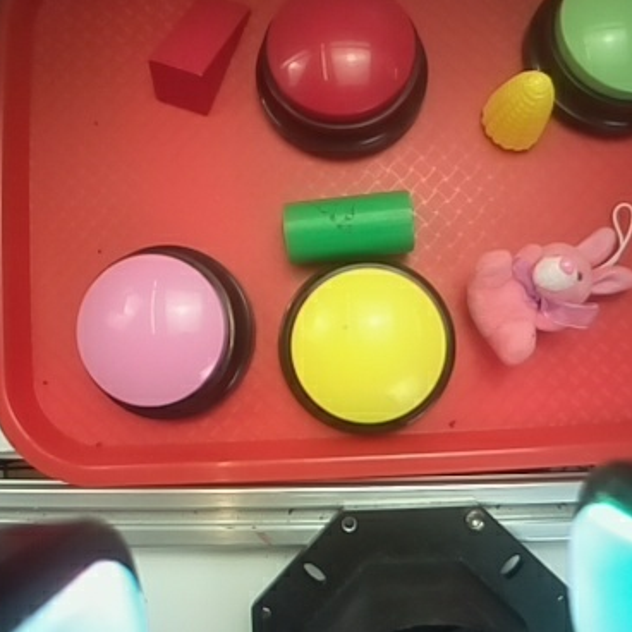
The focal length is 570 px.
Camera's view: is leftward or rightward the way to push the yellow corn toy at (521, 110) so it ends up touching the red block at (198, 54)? Leftward
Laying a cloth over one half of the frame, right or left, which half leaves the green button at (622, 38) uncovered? Left
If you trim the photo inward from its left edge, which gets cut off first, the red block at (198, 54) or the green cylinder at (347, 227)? The red block
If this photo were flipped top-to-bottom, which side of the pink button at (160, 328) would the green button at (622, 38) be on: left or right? Right
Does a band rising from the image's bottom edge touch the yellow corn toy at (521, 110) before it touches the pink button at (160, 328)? No
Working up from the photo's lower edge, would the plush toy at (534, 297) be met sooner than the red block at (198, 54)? Yes
